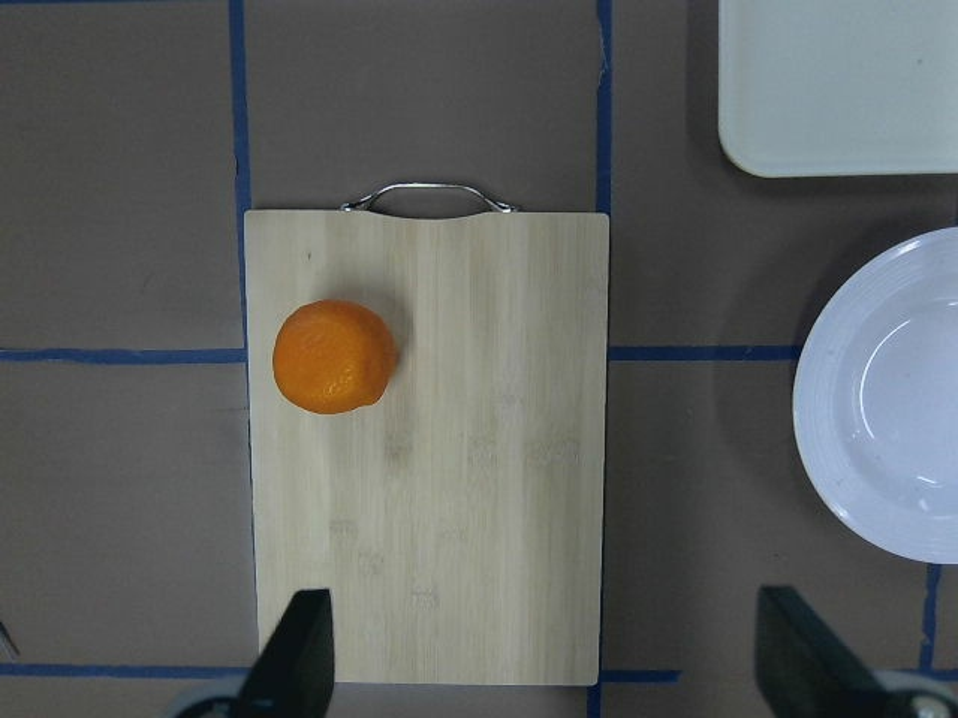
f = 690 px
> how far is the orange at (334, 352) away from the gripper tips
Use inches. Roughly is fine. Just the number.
10
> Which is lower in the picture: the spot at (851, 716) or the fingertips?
the spot at (851, 716)
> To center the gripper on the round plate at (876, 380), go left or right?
right
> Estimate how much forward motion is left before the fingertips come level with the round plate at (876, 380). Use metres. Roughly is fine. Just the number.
0.28
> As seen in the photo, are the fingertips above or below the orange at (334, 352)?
below
